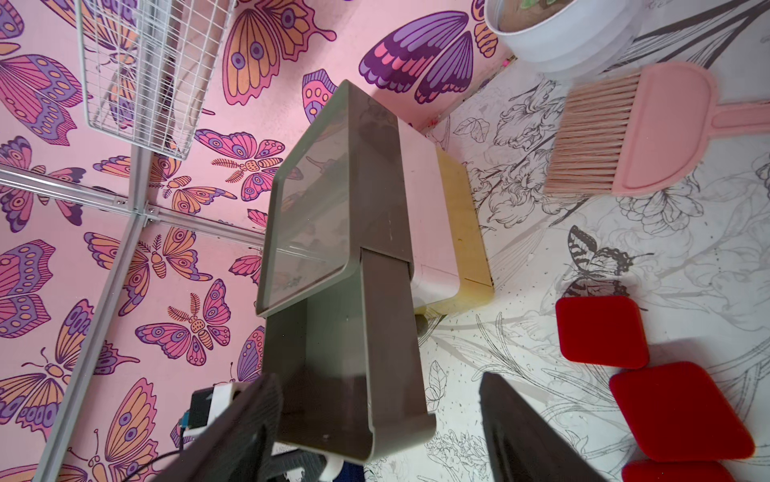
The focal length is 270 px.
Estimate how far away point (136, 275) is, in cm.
68.0
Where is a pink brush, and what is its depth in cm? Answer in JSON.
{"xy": [640, 123], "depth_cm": 25.3}
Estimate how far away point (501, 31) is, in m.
0.287
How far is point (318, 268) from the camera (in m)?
0.245
